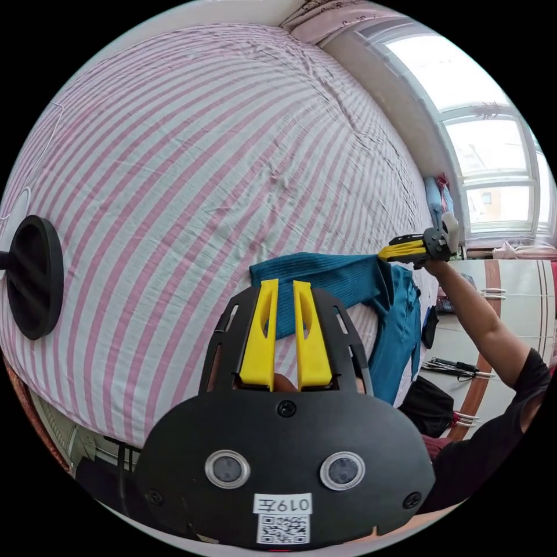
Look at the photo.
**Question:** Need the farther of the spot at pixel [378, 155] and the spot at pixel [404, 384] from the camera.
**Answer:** My answer is the spot at pixel [404, 384].

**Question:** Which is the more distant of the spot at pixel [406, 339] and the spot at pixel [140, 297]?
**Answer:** It's the spot at pixel [406, 339].

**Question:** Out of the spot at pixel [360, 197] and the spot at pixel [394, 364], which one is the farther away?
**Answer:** The spot at pixel [394, 364] is deeper.

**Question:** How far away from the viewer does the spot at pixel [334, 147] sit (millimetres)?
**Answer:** Around 324 millimeters.

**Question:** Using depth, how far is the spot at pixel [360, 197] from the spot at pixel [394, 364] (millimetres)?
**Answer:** Close to 676 millimeters.

